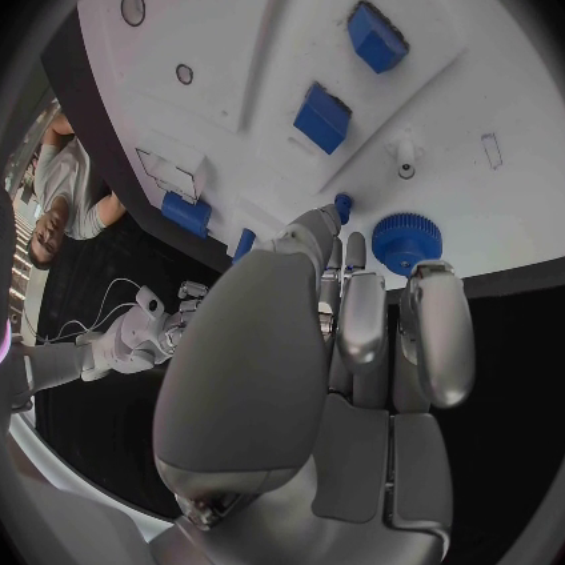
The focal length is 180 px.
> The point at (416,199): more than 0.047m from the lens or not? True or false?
True
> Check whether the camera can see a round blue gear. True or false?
True
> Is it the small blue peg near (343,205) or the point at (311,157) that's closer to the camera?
The point at (311,157)
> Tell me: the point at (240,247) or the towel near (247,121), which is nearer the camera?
Not in the image
